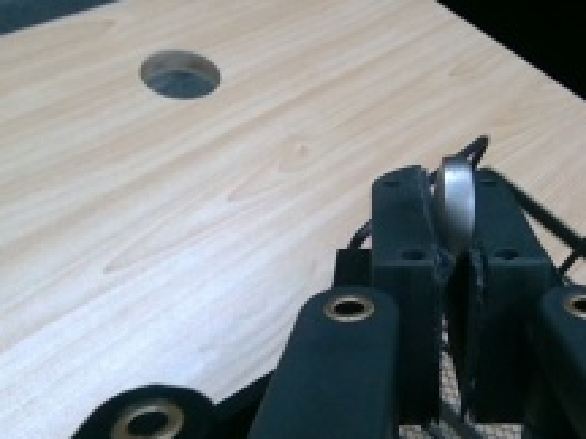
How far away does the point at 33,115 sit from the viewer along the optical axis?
14.31 inches

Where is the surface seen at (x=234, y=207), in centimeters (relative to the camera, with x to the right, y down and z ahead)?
(-3.1, -0.7, 33.8)

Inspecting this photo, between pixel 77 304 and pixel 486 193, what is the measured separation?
23.4 cm

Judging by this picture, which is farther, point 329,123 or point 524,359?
point 329,123

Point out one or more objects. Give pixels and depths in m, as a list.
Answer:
- utensil [451, 193]: 0.092 m

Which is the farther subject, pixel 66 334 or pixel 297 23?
pixel 297 23

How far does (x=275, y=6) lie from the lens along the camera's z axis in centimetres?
47.2

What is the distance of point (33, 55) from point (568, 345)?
39.7 centimetres

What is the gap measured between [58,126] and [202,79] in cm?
9.3

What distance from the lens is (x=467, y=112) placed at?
0.42 m

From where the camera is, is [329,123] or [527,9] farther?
[527,9]

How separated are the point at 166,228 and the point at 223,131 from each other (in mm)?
83

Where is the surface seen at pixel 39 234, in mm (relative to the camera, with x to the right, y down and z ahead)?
(-121, 8, 313)

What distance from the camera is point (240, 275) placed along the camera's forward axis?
31.0cm

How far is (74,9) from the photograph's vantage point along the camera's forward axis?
1505 mm

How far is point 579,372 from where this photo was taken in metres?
0.06

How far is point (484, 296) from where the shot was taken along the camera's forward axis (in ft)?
0.27

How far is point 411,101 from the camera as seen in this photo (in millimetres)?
421
